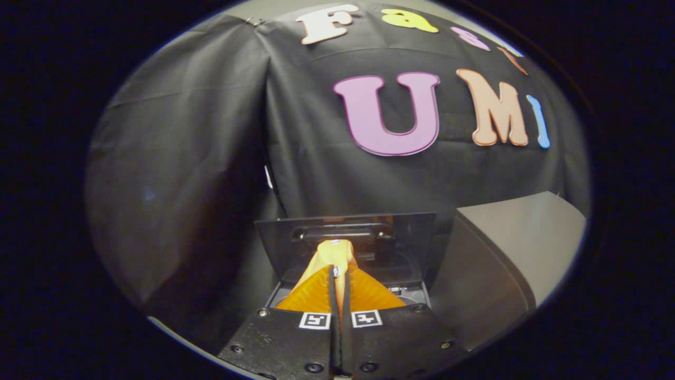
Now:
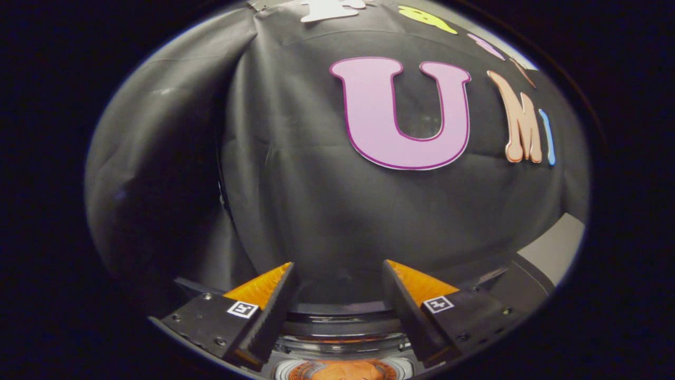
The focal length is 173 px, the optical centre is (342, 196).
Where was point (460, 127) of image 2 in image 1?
[430, 122]
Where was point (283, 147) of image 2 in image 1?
[310, 146]
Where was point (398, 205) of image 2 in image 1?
[389, 179]
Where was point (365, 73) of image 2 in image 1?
[357, 90]
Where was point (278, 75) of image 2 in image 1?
[298, 95]
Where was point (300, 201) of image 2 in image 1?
[324, 180]
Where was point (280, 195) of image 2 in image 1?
[311, 177]
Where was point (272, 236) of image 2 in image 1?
[306, 205]
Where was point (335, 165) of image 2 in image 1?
[345, 155]
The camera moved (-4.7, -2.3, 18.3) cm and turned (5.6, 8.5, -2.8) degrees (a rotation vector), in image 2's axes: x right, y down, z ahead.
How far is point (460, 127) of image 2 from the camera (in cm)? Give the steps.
Match in image 1: (430, 122)
Lens distortion: too large to triangulate
Depth by eye ≈ 27.2 cm
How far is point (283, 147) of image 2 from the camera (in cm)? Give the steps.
Match in image 1: (310, 146)
Lens distortion: too large to triangulate
Depth by eye ≈ 31.9 cm
